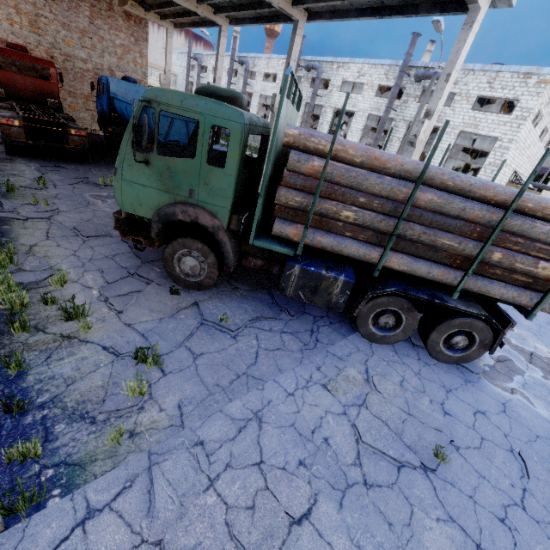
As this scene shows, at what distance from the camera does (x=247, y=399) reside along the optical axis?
13.5 ft

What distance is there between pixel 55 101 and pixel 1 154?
6142mm

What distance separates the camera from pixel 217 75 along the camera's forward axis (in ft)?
52.6

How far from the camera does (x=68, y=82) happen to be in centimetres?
1772

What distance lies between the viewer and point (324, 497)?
3244 millimetres

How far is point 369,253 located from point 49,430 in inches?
203

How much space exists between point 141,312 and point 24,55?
17334 millimetres

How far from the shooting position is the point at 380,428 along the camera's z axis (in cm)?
424

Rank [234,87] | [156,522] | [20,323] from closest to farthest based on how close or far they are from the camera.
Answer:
[156,522], [20,323], [234,87]

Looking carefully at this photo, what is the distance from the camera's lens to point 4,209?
7.22m

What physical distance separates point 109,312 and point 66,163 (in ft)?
35.8

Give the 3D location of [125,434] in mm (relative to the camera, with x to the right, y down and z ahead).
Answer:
(-1795, 1919, 3311)

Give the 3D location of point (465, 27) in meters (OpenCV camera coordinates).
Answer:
(5.31, -6.92, 7.67)

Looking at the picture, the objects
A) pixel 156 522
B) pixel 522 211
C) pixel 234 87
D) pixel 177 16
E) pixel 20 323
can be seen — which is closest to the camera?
pixel 156 522

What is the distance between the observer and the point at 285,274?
5398 millimetres

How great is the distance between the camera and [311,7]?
11.1 meters

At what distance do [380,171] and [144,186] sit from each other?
13.7ft

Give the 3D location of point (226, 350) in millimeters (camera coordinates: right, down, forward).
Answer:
(-861, 1333, 4875)

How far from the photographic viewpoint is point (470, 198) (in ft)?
14.5

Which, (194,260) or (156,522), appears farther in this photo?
(194,260)

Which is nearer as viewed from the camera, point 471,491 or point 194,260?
point 471,491

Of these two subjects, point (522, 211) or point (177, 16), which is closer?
point (522, 211)

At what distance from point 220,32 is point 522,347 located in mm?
19741
